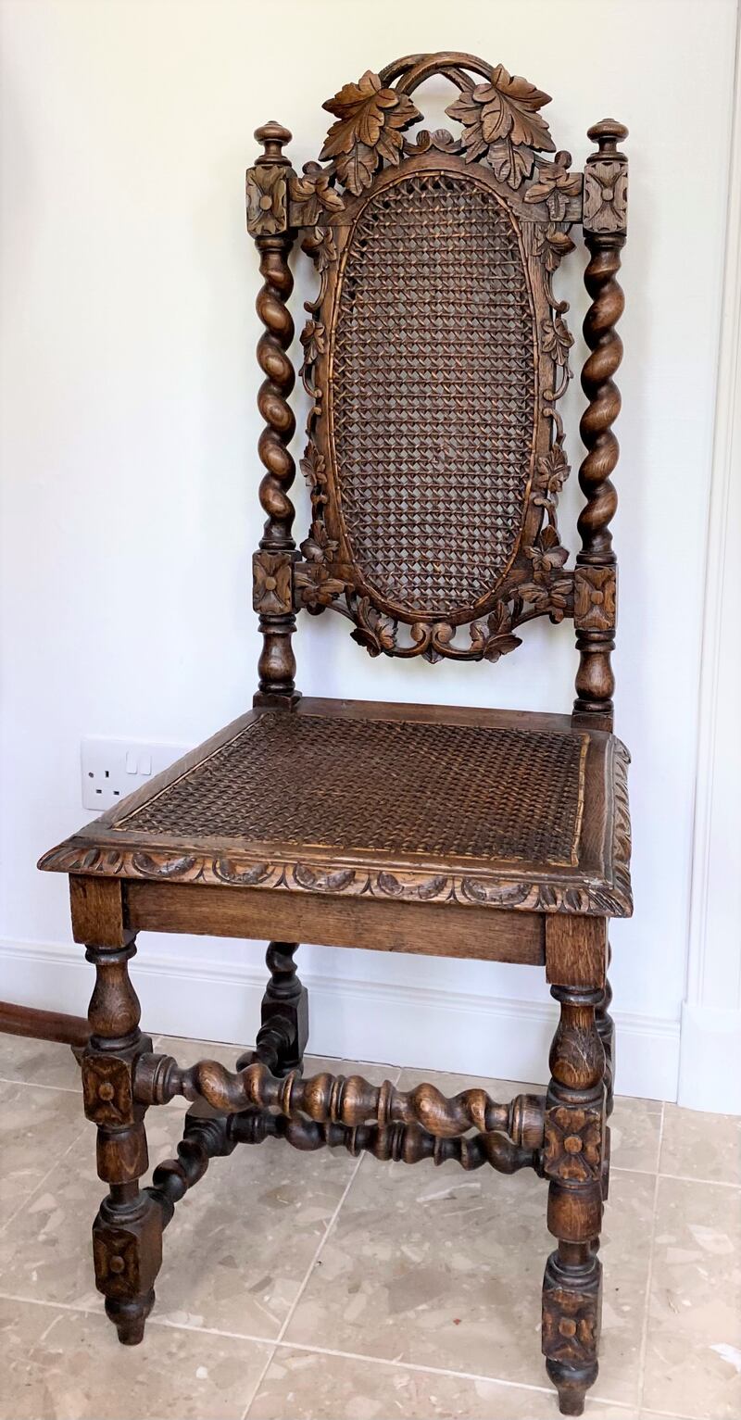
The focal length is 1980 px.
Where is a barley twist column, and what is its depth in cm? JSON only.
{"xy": [599, 422], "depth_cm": 185.0}
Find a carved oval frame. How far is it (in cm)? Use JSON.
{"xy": [551, 345], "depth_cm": 185.1}
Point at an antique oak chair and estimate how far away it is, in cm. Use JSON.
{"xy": [428, 591], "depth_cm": 192.7}
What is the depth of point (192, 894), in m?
1.631
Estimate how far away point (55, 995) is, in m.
2.287
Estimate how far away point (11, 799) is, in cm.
226.3
